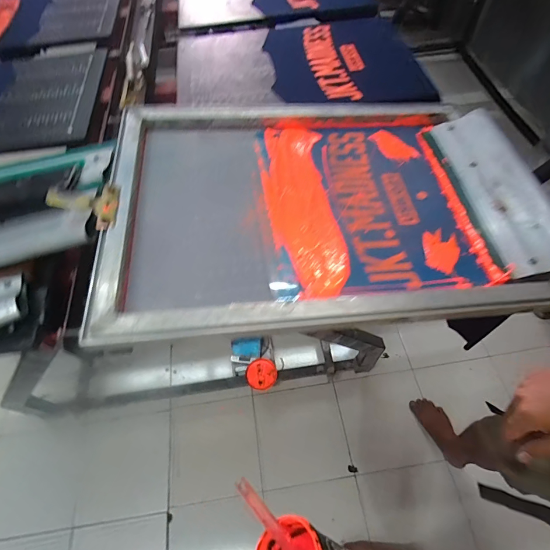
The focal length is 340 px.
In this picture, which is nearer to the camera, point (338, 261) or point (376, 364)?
point (338, 261)

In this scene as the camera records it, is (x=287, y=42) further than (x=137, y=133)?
Yes

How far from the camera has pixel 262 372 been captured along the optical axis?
3.859ft

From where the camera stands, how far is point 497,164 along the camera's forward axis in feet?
1.861

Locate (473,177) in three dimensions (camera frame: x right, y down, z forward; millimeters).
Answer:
(338, -165, 580)

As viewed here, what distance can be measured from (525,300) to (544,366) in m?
0.968

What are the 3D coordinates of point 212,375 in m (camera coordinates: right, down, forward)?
(-0.232, 0.372, 1.260)

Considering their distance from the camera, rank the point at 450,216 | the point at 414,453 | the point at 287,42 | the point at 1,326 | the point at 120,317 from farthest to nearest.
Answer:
the point at 414,453 > the point at 287,42 > the point at 450,216 > the point at 1,326 > the point at 120,317

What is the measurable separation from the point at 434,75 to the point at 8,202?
8.216 ft

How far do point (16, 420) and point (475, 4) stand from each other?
293.3cm

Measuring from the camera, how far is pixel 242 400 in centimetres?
119.0

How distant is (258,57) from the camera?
0.849 m

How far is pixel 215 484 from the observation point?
3.685 feet

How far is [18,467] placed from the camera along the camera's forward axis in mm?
1096

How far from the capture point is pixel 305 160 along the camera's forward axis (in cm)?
62.0

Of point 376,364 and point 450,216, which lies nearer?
point 450,216

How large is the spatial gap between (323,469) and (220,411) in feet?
1.270

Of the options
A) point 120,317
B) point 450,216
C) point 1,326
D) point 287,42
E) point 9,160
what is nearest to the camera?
point 120,317

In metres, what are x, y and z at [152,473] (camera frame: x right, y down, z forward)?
(-0.395, 0.643, 1.103)

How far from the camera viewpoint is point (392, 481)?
1.070m

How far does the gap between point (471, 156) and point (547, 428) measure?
433mm

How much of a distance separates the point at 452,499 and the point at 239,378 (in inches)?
29.55

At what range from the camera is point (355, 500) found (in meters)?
1.046
